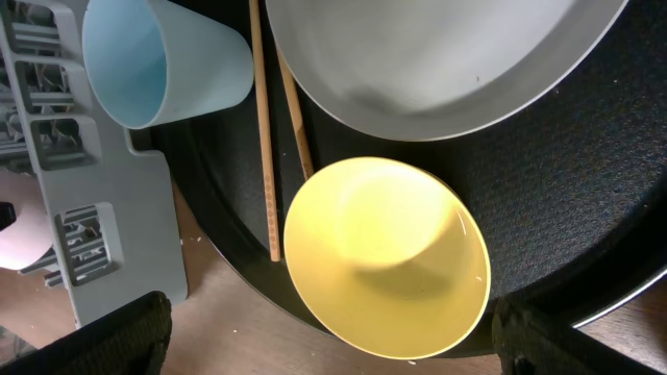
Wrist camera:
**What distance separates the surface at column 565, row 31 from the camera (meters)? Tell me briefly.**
Looks like 0.16 m.

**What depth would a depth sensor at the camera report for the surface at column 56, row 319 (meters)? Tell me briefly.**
0.56 m or so.

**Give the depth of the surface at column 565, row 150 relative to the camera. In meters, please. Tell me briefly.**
The depth is 0.17 m.

